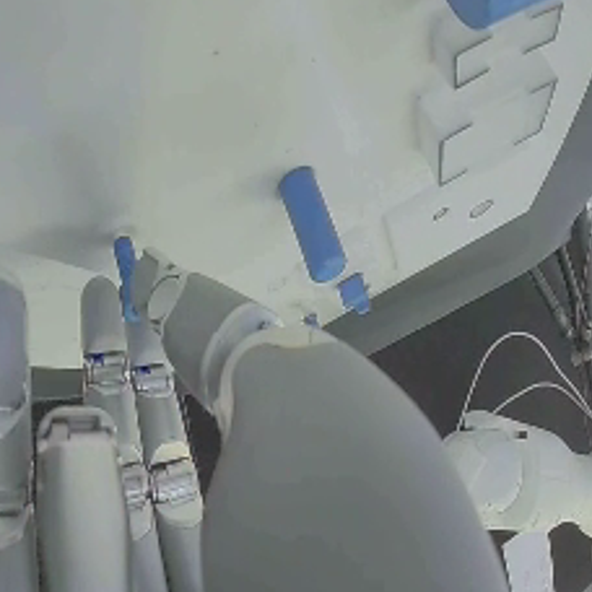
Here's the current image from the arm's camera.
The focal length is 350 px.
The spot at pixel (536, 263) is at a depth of 0.671 m.
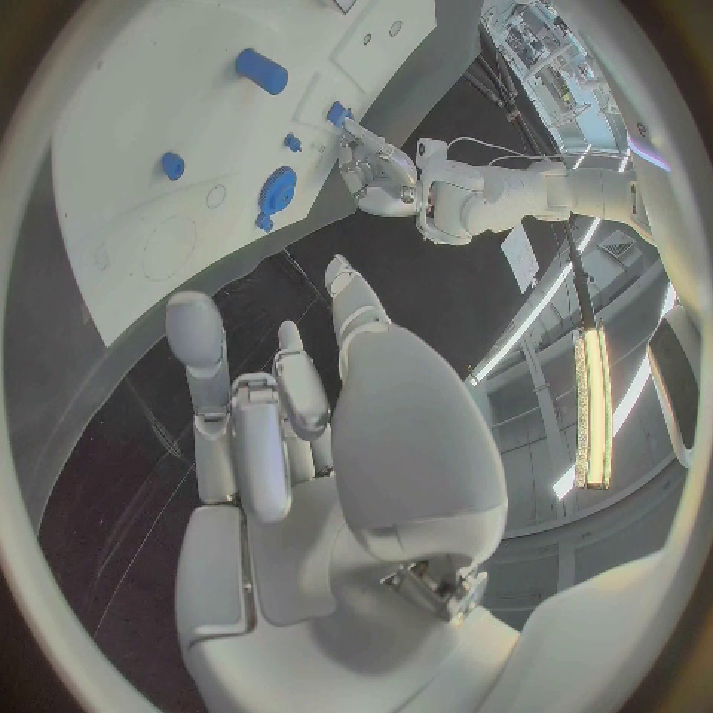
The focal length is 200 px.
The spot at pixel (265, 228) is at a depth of 0.255 m.
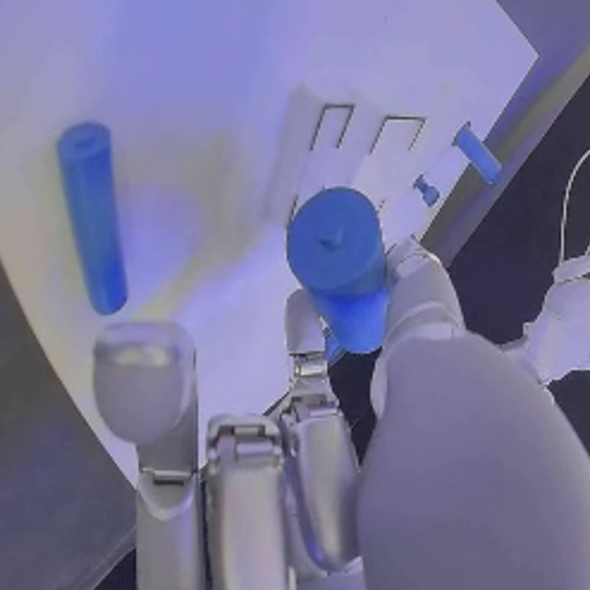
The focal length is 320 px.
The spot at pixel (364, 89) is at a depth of 0.145 m.
